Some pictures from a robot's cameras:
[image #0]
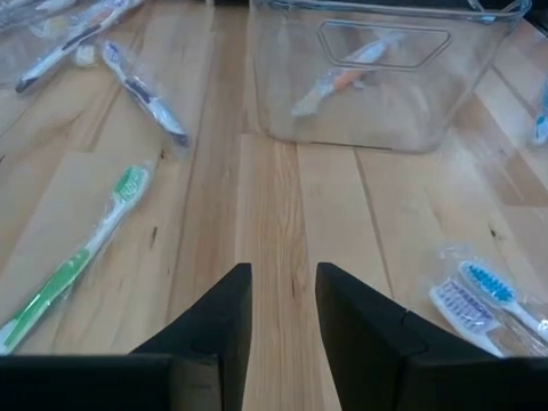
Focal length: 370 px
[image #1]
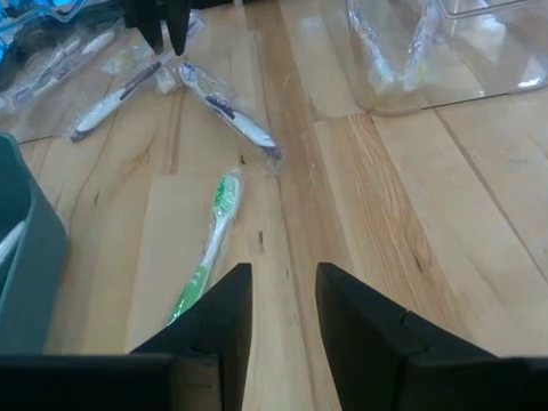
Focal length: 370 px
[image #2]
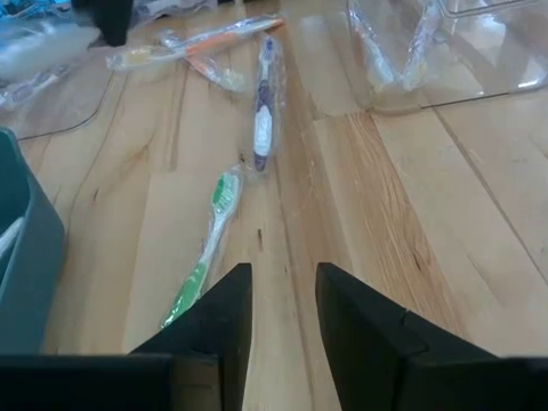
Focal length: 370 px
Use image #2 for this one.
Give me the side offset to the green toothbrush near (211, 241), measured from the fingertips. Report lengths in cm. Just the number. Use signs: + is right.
-3.8
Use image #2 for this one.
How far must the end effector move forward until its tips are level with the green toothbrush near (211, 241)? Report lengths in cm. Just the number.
11.1
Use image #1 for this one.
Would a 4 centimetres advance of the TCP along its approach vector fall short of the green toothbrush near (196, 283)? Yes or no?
Yes
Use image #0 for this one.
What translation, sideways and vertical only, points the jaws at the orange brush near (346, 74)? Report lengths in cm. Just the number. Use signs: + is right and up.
[4.8, 5.6]
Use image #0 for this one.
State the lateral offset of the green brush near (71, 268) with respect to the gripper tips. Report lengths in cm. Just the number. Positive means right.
-11.2
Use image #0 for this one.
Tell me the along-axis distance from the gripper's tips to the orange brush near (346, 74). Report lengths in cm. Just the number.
16.0
